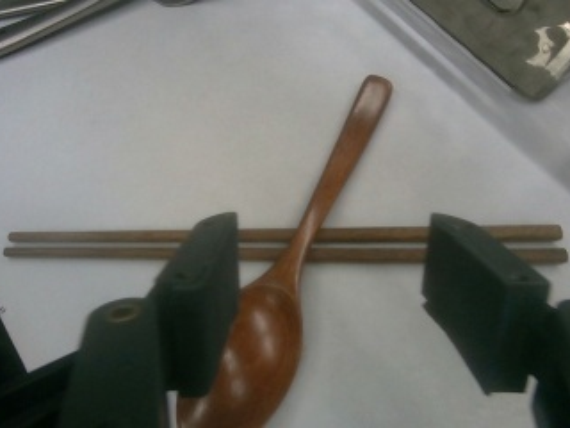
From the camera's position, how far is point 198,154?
0.642ft

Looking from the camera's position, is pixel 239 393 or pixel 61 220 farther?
pixel 61 220

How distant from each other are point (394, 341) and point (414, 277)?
1.15 inches

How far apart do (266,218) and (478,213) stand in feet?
0.326

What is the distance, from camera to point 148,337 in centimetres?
6.1

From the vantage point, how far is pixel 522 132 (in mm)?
190

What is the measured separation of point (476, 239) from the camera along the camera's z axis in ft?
0.272

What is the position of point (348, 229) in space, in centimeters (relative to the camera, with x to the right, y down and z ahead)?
(2.9, 0.7, 17.6)

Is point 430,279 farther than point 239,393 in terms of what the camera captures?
No

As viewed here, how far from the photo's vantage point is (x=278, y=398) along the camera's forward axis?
14.3 centimetres

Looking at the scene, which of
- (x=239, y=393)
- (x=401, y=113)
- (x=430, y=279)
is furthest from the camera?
(x=401, y=113)

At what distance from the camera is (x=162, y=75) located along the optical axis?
0.213 meters

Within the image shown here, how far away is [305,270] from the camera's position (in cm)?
17.4

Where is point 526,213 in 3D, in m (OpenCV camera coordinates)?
(0.113, 0.000, 0.177)

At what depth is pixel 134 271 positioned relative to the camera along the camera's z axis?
0.582 feet

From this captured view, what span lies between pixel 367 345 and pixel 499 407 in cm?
5.7

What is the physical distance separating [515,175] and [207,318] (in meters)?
0.173

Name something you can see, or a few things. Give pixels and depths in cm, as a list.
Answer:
- glossy wooden spoon (291, 295): 15.8 cm
